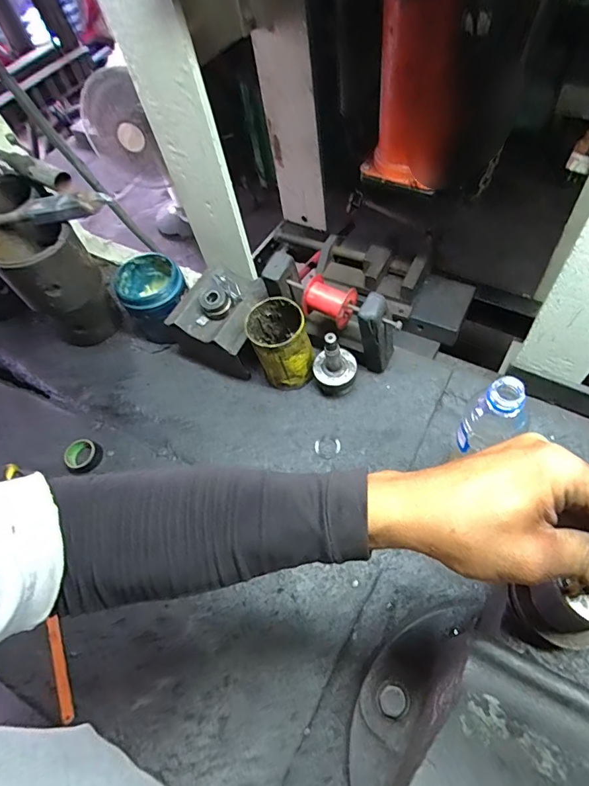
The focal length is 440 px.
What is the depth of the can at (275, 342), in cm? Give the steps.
Endpoints: (268, 297), (293, 388)
Real span ≈ 12.7 cm
Span in pixels = √((293 − 268)² + (388 − 297)²) = 94 px
Depth = focal length × real span / span in pixels = 440 × 12.7 / 94 = 59.4 cm
